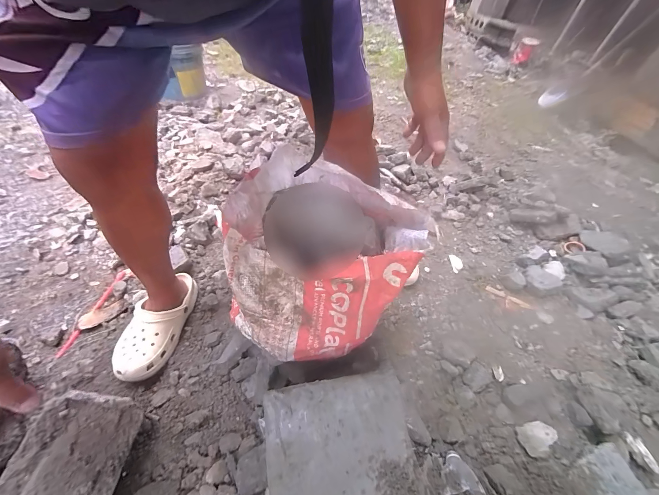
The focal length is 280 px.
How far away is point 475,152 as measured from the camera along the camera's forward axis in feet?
5.04

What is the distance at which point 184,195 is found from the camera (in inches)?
39.64

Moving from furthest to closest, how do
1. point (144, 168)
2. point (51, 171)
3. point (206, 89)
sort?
point (206, 89)
point (51, 171)
point (144, 168)

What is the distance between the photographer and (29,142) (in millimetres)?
1229

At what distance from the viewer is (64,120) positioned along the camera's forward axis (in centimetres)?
36.4

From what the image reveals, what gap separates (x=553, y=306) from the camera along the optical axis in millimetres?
863

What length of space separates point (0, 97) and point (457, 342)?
241.2cm

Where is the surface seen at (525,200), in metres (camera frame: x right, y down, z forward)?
(0.846, -0.201, 1.207)

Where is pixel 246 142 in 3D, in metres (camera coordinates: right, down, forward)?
(-0.392, -0.495, 1.327)

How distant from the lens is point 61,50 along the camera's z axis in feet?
1.11

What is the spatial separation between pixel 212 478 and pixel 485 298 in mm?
840

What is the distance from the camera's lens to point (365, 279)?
38.8 cm

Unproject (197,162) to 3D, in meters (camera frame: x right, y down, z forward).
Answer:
(-0.542, -0.350, 1.152)

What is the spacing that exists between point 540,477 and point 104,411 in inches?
33.54

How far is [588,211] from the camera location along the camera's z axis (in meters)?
1.30

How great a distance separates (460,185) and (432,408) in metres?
0.92

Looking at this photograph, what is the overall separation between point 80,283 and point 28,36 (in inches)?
28.04

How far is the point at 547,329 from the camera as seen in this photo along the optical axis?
806mm

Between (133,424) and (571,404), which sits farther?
(571,404)

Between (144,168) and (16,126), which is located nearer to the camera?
(144,168)

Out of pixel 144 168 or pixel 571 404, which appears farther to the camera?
pixel 571 404

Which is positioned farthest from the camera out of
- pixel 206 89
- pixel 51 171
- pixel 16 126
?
pixel 206 89

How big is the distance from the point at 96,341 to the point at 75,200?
23.58 inches
